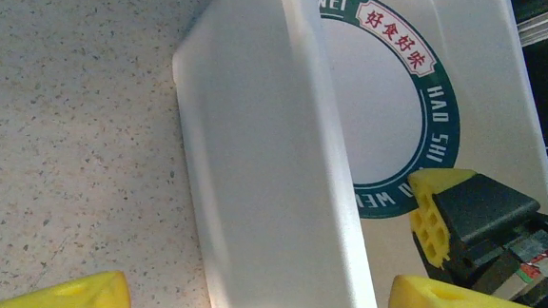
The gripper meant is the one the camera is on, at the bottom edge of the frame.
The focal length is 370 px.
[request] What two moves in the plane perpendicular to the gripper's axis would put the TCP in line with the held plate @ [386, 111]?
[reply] Right: 3.8 in, down: 0.9 in.
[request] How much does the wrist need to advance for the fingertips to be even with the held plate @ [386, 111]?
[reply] 7.9 in.
